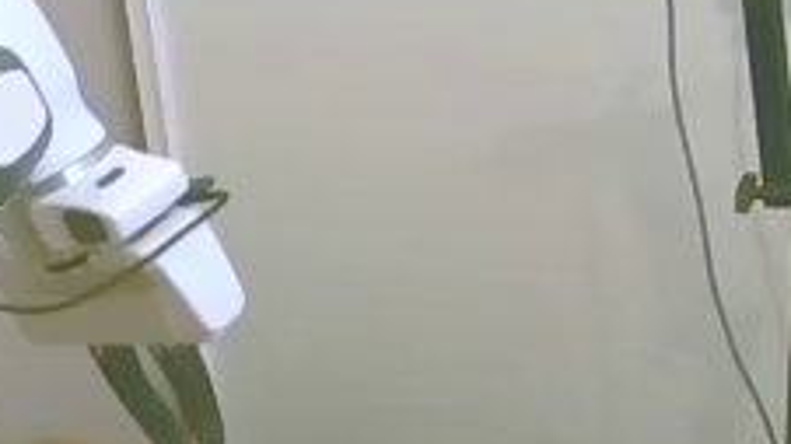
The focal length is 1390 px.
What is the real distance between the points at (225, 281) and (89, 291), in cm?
10.4
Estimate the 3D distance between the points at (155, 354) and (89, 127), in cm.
15.0
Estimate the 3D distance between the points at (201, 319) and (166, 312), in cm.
3.1
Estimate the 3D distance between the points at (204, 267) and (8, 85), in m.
0.153
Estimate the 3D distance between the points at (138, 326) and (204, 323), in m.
0.065
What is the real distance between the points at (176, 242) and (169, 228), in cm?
1.0
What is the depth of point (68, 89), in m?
0.818
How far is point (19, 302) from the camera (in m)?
0.935
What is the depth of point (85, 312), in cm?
88.9
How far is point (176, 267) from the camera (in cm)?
79.6
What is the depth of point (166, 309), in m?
0.829
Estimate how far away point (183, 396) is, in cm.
88.4
